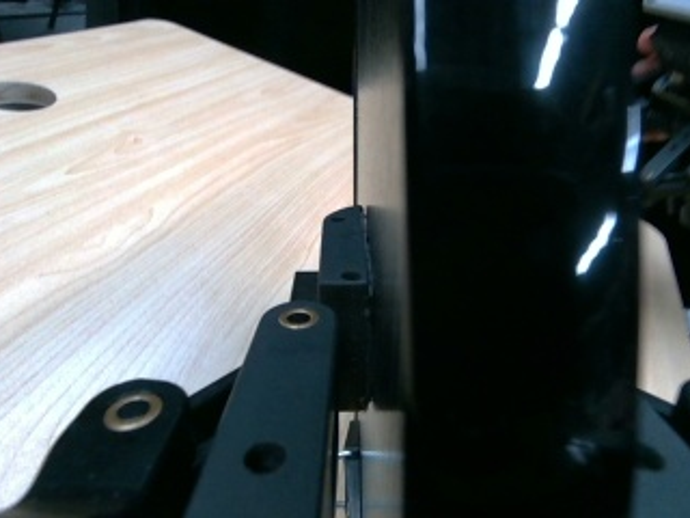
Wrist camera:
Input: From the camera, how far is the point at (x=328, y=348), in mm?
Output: About 76mm
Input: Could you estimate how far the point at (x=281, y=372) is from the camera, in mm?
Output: About 71mm
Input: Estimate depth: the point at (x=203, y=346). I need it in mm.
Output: About 223mm
